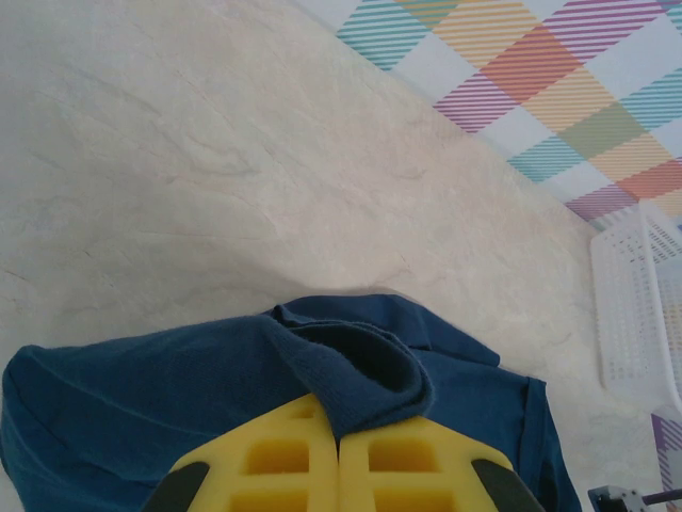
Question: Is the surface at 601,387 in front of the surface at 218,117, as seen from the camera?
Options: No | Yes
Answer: No

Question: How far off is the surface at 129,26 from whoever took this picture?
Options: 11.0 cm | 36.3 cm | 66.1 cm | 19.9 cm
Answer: 36.3 cm

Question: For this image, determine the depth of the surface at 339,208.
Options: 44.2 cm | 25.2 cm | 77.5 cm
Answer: 44.2 cm

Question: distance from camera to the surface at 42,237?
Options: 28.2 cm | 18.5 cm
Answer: 28.2 cm

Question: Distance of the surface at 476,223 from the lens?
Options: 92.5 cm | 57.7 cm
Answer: 57.7 cm

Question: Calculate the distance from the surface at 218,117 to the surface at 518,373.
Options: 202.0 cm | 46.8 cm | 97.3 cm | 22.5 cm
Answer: 46.8 cm

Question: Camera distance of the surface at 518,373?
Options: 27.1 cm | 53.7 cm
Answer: 53.7 cm

